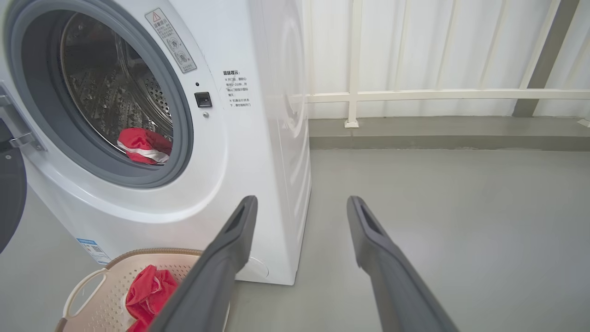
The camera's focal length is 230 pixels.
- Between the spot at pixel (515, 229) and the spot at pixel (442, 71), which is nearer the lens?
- the spot at pixel (515, 229)
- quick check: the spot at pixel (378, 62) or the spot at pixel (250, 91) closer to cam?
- the spot at pixel (250, 91)
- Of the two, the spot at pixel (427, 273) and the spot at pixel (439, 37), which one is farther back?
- the spot at pixel (439, 37)
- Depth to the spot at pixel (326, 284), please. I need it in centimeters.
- 60 centimeters
